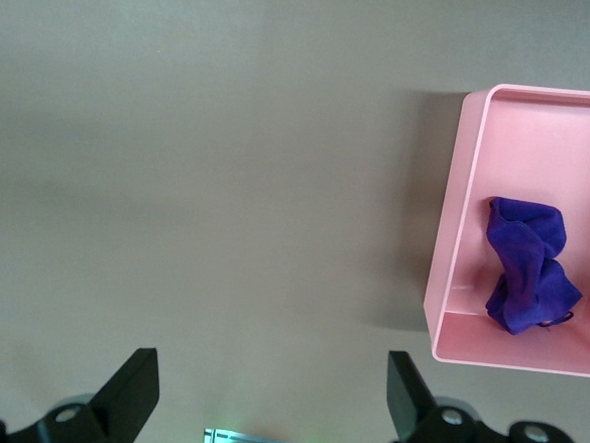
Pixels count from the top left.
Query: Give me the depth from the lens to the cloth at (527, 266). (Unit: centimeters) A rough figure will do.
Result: Around 47 cm.
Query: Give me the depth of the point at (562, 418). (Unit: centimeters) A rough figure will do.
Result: Around 60 cm.
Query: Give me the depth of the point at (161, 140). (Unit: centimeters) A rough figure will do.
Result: Around 51 cm.
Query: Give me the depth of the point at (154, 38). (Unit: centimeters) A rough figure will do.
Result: Around 47 cm.
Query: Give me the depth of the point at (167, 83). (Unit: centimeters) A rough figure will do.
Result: Around 49 cm.
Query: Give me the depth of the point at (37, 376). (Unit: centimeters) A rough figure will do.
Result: Around 67 cm.
